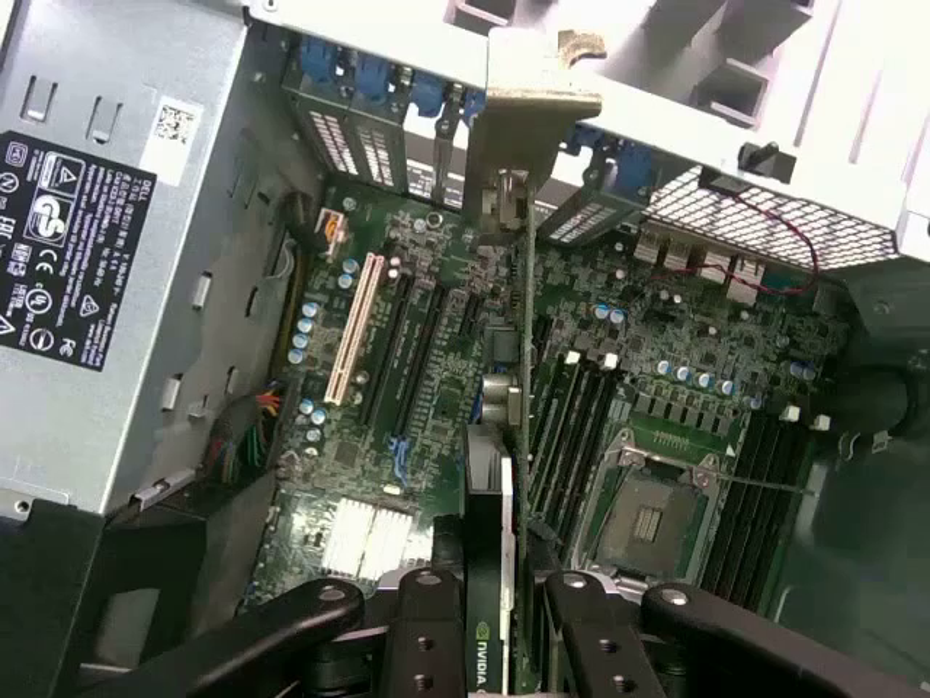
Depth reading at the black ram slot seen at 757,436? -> 0.37 m
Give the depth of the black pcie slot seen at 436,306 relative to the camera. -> 0.36 m
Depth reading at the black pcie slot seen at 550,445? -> 0.36 m
